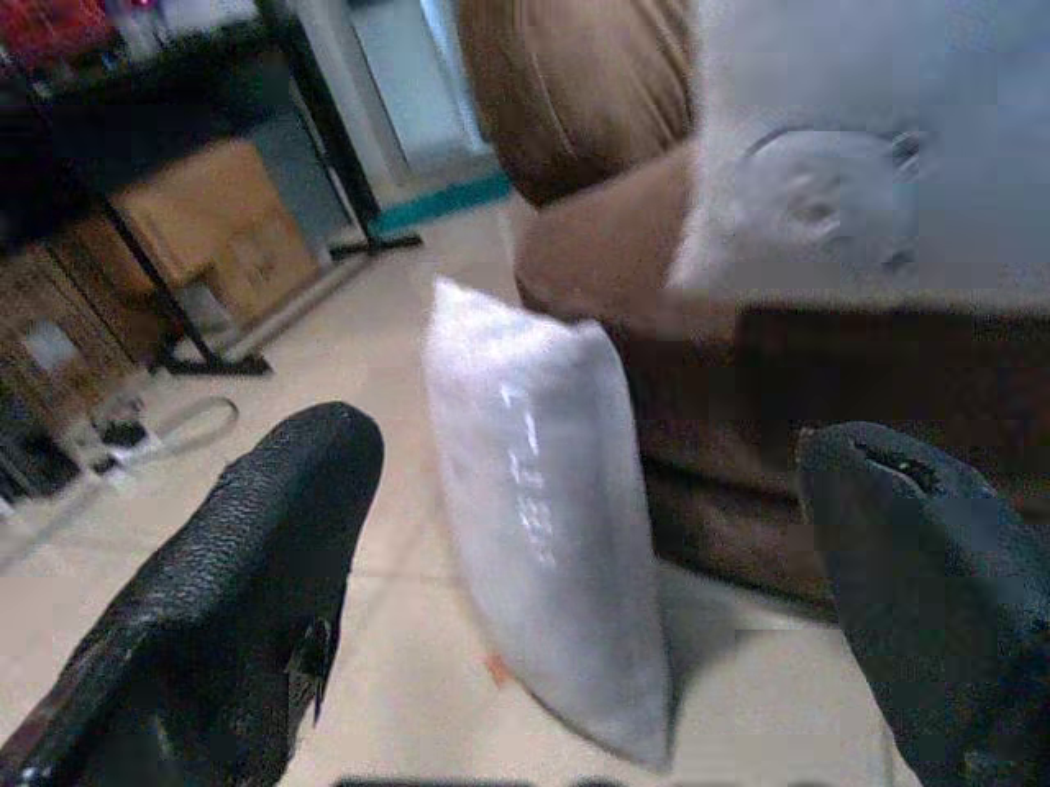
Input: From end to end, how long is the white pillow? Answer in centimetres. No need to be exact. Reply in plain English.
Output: I make the white pillow about 39 centimeters.
